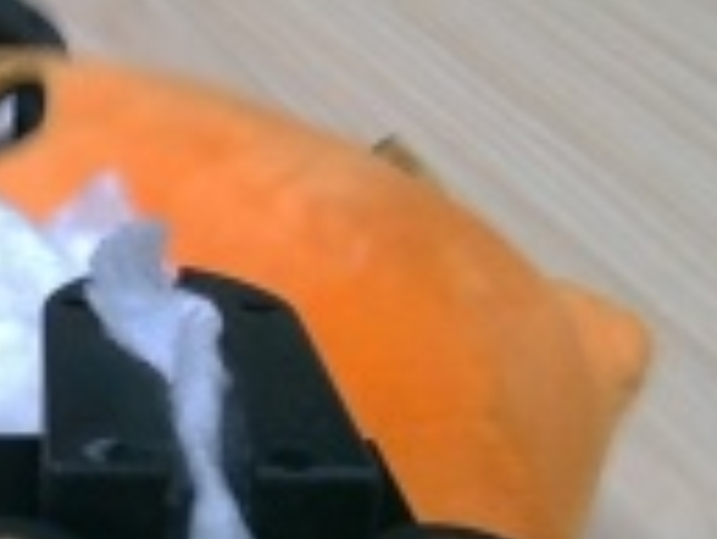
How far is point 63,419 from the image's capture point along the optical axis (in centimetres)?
7.9

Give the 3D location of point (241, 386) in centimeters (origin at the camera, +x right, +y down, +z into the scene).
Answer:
(-0.9, 0.9, 8.9)

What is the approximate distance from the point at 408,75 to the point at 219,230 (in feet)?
0.700

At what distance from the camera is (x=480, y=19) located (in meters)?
0.378

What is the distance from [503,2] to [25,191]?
0.253 meters

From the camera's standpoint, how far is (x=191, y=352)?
0.303 feet

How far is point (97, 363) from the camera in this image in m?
0.087

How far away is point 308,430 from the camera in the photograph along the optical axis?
8.4 cm

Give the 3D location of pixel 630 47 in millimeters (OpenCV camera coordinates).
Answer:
(74, -64, 379)

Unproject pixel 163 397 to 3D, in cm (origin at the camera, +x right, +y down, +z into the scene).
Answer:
(-1.4, 0.9, 8.5)

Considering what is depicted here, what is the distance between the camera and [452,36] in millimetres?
370

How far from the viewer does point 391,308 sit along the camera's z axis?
14.2 centimetres

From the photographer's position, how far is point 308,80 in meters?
0.346

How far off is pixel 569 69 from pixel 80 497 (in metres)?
0.311

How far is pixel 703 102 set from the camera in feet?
1.200
